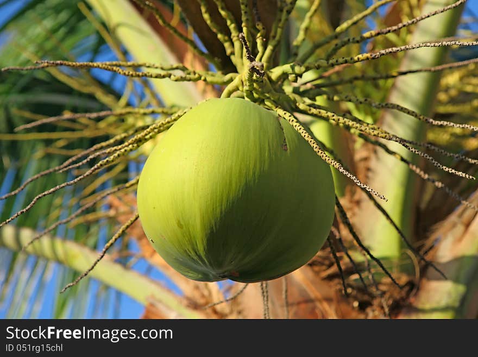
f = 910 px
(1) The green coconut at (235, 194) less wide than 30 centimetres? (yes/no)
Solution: yes
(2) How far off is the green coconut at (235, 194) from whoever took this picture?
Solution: 91 centimetres
